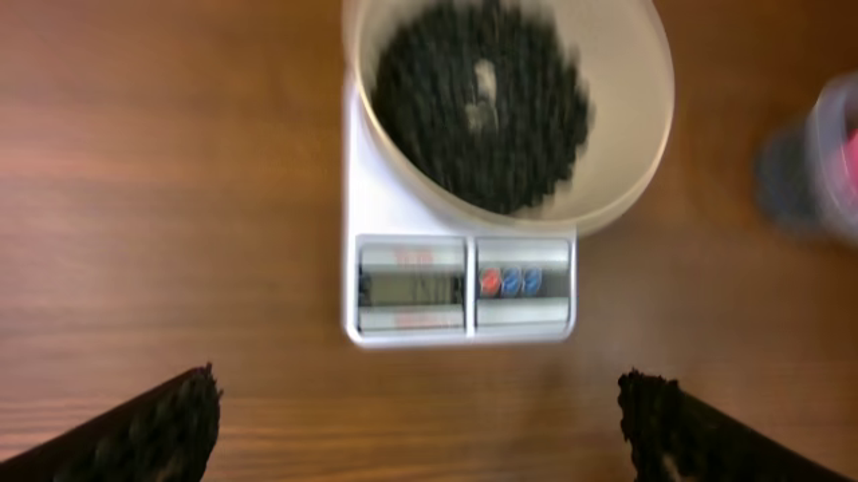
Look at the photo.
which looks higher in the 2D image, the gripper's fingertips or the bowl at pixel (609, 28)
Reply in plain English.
The bowl at pixel (609, 28) is higher in the 2D image.

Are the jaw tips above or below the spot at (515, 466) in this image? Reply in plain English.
In the image, the jaw tips are above the spot at (515, 466).

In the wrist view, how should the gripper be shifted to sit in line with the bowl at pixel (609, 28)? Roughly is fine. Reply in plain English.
Lining up the fingers on the bowl at pixel (609, 28) means moving them 10 cm to the right and 7 cm up.

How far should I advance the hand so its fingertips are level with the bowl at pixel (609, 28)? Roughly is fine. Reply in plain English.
The axial distance from the jaws to the bowl at pixel (609, 28) is 20 cm.

